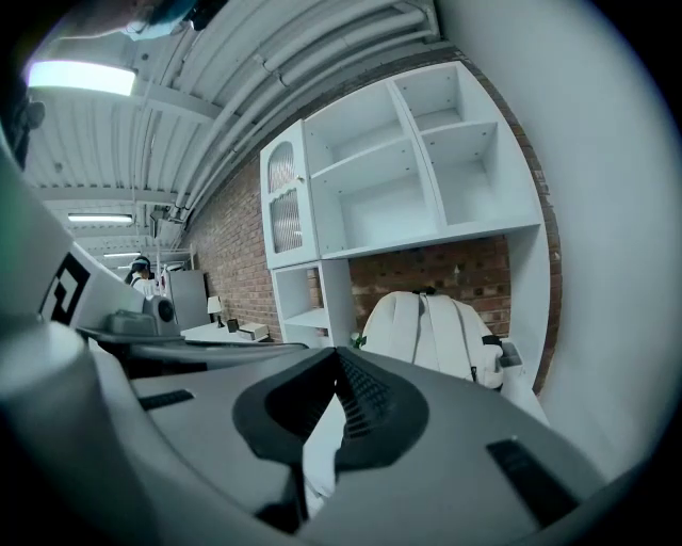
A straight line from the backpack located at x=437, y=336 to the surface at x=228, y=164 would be 233.0 cm long.
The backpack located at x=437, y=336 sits 33.2 cm from the camera.
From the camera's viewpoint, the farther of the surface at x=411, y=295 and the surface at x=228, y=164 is the surface at x=228, y=164.
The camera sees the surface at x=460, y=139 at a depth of 35.7 cm.
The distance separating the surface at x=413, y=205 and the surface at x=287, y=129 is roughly 68.2 cm.
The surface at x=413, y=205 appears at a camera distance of 61.3 cm.
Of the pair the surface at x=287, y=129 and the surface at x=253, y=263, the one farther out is the surface at x=253, y=263.
